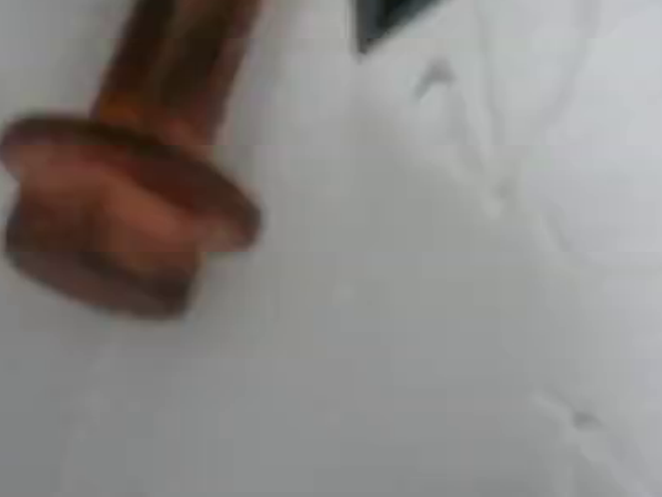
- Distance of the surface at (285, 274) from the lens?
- I'd estimate 15.2 centimetres.
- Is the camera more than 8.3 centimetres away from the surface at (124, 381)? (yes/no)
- Yes
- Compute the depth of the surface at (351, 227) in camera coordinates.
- The depth is 15.0 centimetres.
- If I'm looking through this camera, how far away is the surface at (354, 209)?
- It's roughly 14.9 centimetres from the lens.
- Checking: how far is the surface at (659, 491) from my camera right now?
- It's roughly 15.9 centimetres from the lens.
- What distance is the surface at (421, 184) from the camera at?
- I'd estimate 14.9 centimetres.
